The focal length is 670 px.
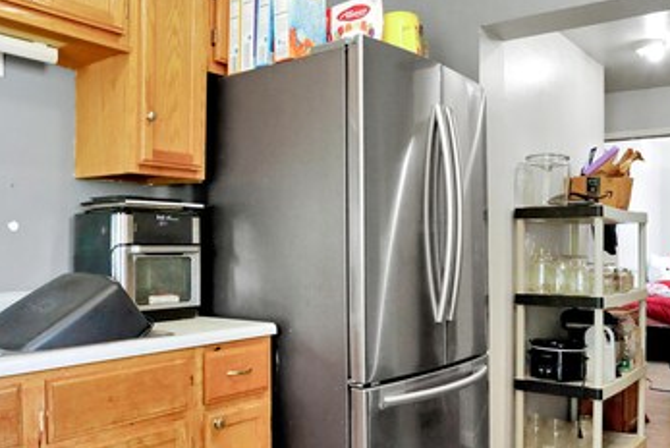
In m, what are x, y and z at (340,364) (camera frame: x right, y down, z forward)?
(0.02, 0.45, 2.09)

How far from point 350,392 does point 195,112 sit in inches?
44.9

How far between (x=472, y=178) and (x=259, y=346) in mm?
1054

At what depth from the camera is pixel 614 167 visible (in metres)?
3.98

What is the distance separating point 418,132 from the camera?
231 cm

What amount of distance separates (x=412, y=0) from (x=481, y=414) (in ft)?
6.03

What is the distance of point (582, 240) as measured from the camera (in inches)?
149

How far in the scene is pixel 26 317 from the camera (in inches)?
74.8

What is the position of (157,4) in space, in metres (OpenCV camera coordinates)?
(-0.60, -0.73, 2.34)

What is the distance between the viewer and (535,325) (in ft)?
12.2

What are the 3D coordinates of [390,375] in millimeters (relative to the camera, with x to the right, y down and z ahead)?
(182, 493, 2122)

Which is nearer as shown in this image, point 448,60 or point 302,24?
point 302,24

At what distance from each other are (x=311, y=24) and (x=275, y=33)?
0.16 meters

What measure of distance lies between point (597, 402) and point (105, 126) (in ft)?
8.46

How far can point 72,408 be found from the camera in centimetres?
167

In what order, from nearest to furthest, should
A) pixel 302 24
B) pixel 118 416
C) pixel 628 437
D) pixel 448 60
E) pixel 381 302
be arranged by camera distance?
pixel 118 416 < pixel 381 302 < pixel 302 24 < pixel 448 60 < pixel 628 437

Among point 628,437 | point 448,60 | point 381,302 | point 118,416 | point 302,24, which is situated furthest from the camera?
point 628,437

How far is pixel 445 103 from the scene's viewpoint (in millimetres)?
2454

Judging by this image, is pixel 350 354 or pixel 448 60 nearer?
pixel 350 354

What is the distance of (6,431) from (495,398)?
2036mm

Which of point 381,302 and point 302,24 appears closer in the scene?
point 381,302

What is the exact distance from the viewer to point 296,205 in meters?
2.26

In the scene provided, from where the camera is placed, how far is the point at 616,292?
375 centimetres
